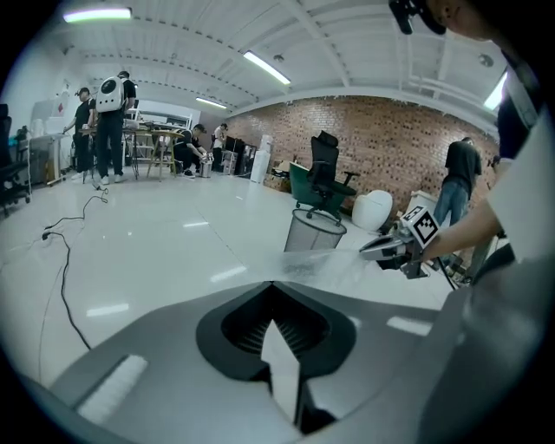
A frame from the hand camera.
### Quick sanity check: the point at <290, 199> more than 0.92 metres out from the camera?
Yes

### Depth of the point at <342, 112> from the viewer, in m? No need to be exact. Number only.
2.0

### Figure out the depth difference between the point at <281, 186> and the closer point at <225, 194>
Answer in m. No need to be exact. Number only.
1.3

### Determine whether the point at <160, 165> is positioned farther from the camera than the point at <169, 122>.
No

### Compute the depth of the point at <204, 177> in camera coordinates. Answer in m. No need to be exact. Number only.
2.5

